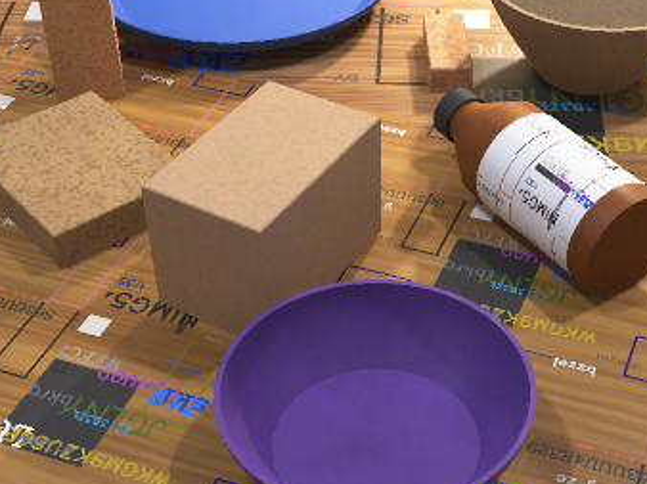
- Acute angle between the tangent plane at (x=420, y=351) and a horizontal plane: 54°
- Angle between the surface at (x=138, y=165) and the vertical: 90°
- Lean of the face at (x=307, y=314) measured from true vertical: 21°
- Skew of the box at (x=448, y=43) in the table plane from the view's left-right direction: 89°
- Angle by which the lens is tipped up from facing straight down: 50°
